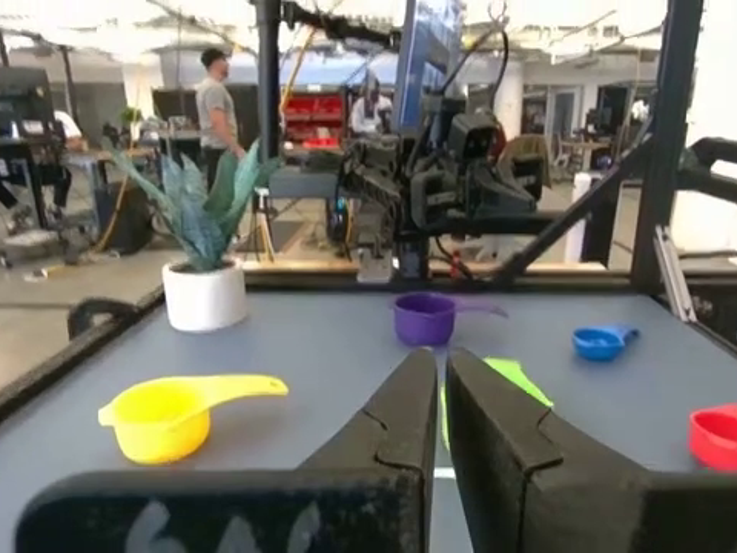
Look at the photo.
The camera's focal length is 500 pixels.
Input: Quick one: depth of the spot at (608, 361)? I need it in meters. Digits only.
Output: 0.538
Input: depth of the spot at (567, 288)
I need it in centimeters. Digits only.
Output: 77.3
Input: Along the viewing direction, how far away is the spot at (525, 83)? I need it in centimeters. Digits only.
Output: 456.9
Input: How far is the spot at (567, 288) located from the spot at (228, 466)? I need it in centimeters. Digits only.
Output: 58.7
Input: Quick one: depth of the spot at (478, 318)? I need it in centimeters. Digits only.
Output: 67.3
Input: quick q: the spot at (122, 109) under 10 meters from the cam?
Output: yep
